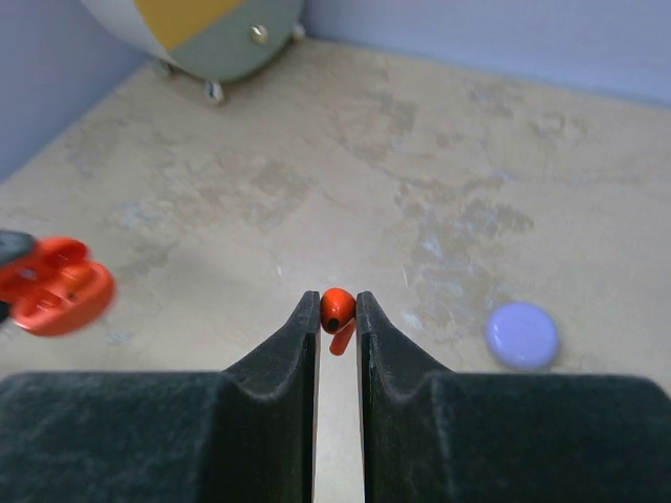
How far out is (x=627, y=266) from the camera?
0.321 metres

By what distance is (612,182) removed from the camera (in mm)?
364

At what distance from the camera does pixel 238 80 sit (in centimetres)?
55.4

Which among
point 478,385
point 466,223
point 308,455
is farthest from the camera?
point 466,223

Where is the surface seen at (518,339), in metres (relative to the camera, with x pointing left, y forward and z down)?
(-0.124, 0.288, 0.058)

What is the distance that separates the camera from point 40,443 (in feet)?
0.101

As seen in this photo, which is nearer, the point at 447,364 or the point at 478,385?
the point at 478,385

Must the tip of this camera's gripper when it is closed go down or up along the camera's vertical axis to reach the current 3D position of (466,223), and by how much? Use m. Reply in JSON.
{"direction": "up", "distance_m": 0.046}

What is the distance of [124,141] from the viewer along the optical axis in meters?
0.528

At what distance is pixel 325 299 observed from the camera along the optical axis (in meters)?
0.143

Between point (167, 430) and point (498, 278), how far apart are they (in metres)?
0.335

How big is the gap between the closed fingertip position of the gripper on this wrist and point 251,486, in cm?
10.2

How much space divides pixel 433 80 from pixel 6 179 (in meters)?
0.586

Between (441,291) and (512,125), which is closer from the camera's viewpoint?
(441,291)

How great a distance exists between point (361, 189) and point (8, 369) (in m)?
0.371

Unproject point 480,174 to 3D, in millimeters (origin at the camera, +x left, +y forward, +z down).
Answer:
(-133, 395, -79)

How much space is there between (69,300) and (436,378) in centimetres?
23.7

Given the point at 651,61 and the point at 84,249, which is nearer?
the point at 84,249

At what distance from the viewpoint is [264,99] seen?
0.522 metres

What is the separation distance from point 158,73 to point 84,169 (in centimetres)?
18.3

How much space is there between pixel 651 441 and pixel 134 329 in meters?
0.406

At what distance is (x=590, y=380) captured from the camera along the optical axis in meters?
0.034

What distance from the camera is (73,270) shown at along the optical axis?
21.8cm

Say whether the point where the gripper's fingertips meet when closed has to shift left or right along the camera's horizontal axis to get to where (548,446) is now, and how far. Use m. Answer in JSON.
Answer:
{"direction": "right", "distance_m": 0.017}

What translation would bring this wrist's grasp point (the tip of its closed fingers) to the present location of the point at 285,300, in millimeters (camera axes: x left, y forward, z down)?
(49, 211, 22)

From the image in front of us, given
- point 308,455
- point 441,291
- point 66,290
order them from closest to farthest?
1. point 308,455
2. point 66,290
3. point 441,291

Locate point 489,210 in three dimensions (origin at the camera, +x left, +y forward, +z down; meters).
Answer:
(-0.133, 0.372, -0.042)
